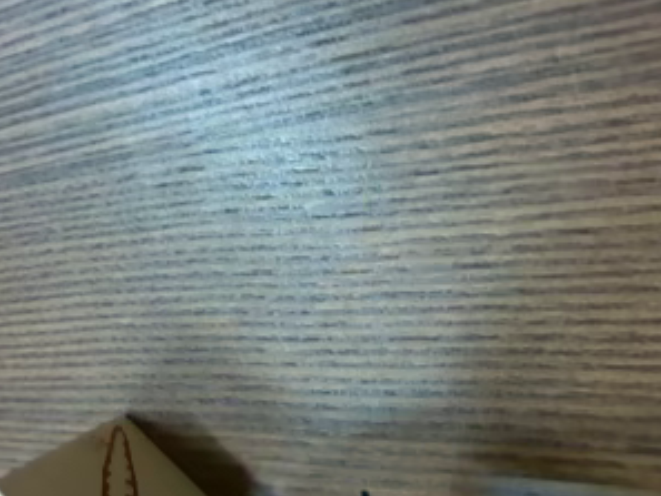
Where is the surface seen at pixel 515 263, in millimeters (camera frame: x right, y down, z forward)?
(25, 2, 96)

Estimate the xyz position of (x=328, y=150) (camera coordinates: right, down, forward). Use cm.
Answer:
(0.0, -1.4, 10.7)

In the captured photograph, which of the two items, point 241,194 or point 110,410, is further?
point 110,410

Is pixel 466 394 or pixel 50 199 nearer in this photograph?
pixel 466 394

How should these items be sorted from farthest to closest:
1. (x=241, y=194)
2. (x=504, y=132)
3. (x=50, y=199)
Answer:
(x=50, y=199) → (x=241, y=194) → (x=504, y=132)

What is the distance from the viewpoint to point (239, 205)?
0.117m

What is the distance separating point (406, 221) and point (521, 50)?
0.028 metres

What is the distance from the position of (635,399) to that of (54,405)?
0.366ft

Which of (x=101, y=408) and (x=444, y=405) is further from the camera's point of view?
(x=101, y=408)

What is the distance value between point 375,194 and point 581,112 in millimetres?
31

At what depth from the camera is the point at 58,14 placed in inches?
5.03

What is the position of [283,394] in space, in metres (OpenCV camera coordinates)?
(-0.007, 0.024, 0.119)

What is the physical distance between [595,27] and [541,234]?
0.026 metres

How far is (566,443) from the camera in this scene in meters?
0.097

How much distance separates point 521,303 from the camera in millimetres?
97

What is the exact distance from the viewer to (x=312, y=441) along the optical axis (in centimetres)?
11.8

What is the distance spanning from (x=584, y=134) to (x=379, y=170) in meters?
0.029

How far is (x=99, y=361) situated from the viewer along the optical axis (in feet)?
0.457

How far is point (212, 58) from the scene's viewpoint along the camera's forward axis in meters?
0.114

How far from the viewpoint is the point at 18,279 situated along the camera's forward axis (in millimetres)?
146

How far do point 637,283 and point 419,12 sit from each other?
4.5 cm

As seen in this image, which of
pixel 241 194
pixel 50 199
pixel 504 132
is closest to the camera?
pixel 504 132

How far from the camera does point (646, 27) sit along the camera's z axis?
0.273 feet
